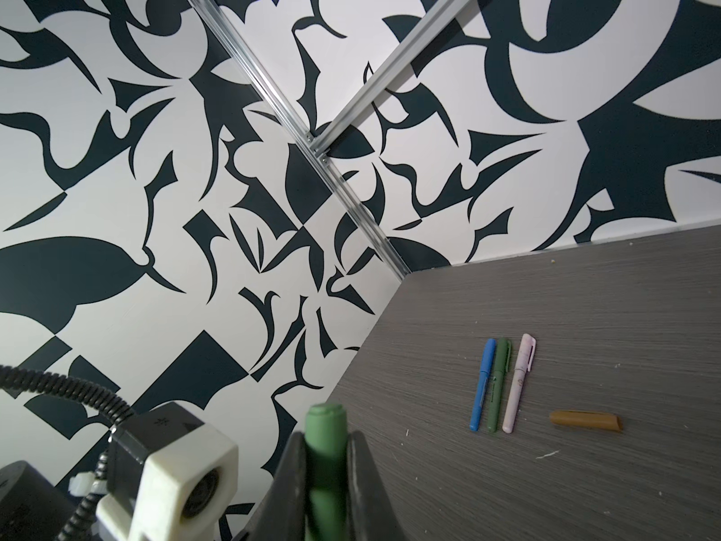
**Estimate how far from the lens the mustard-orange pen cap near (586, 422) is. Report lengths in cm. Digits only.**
34.1

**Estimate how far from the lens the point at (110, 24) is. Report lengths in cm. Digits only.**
55.4

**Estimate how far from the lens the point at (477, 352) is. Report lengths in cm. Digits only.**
50.7

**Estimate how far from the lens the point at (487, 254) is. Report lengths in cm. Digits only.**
71.1

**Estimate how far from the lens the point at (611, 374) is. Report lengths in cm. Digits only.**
37.0

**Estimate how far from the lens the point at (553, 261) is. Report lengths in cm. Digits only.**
55.1

